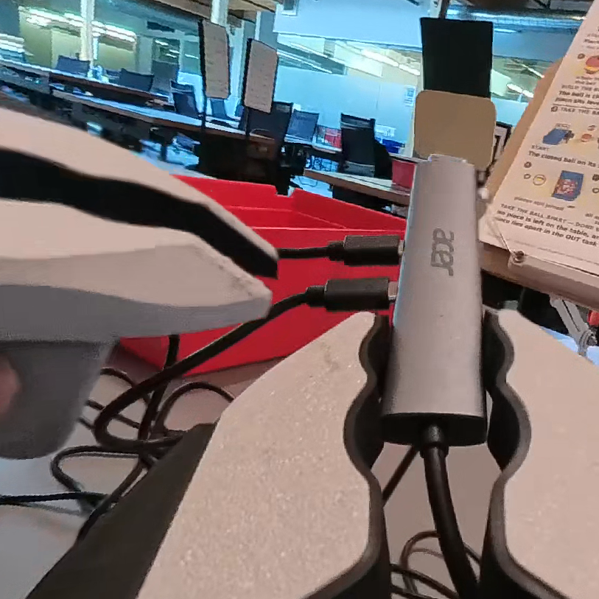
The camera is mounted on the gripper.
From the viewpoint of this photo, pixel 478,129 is 204.8 cm away.
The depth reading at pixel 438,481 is 10.2 cm.
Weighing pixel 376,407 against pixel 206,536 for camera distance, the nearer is pixel 206,536.
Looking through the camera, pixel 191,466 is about 9.0 cm away.
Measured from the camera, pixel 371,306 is 14.6 cm away.
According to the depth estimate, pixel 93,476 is 29.3 cm from the camera.
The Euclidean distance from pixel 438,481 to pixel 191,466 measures 4.2 cm.
